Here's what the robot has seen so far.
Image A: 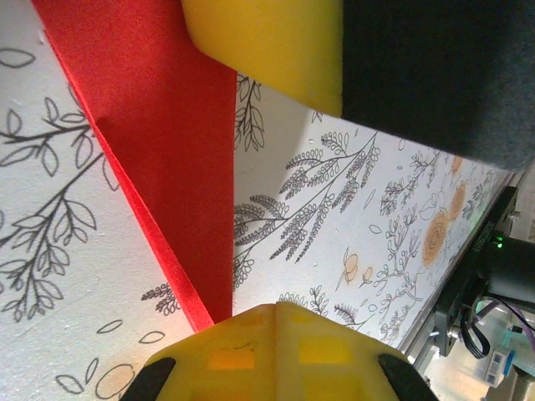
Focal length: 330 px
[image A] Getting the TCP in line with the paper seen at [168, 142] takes 24 mm to the left and 52 mm up.
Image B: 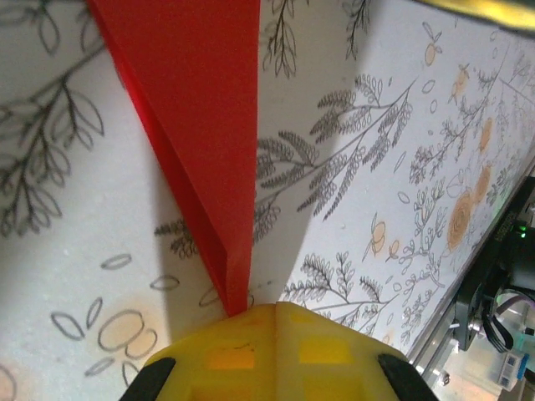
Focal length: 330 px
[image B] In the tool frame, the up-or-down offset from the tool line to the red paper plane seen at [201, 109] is 60 mm up.
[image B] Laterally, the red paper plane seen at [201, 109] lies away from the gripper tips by 15 mm to the left.
